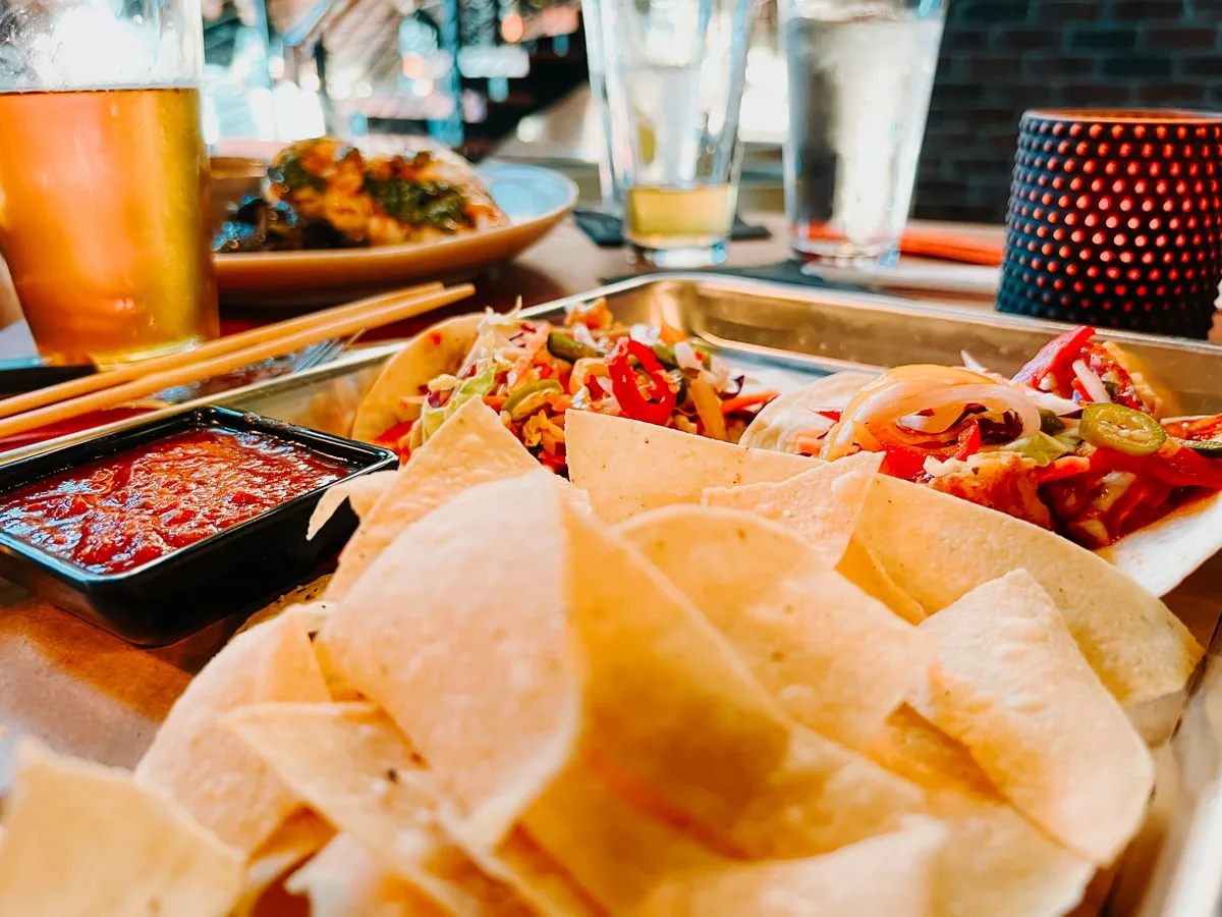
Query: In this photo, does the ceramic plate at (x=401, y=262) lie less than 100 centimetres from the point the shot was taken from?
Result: yes
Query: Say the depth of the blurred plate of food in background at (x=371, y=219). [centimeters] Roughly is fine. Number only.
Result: 72
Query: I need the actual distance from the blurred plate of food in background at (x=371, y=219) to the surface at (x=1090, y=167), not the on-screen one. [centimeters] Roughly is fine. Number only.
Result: 35
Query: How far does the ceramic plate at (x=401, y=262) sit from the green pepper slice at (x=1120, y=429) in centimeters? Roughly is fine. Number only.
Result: 33
